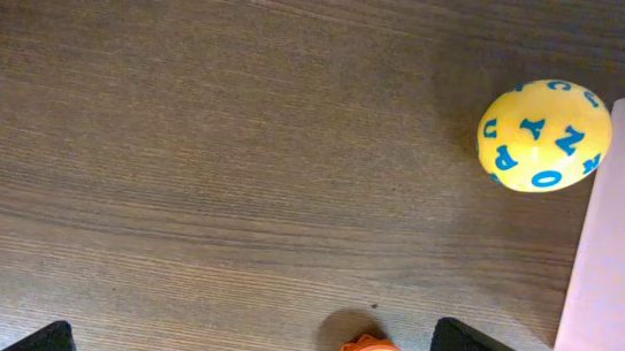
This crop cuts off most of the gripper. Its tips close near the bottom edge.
### Would you need to slide right to line up with the yellow lettered ball? (yes/no)
Yes.

### How much does the wrist need to advance for the fingertips to be even with the yellow lettered ball? (Unit: millimetres)
127

